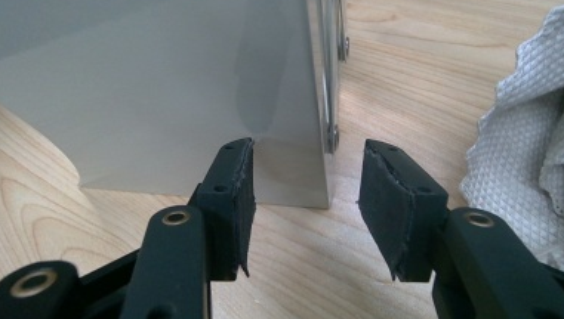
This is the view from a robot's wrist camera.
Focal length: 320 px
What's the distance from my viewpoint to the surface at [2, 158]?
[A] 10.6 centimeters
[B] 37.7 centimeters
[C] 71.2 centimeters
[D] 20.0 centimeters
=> [D] 20.0 centimeters
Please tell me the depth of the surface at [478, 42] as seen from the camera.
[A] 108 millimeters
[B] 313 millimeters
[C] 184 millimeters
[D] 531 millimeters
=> [C] 184 millimeters
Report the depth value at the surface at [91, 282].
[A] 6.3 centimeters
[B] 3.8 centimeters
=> [A] 6.3 centimeters
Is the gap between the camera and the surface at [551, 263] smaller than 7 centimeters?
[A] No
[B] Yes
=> [A] No
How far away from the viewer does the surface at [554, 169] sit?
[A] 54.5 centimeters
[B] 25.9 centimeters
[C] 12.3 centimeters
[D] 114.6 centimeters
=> [C] 12.3 centimeters
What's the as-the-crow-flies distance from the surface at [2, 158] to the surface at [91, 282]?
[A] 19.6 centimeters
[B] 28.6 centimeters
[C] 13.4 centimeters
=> [A] 19.6 centimeters
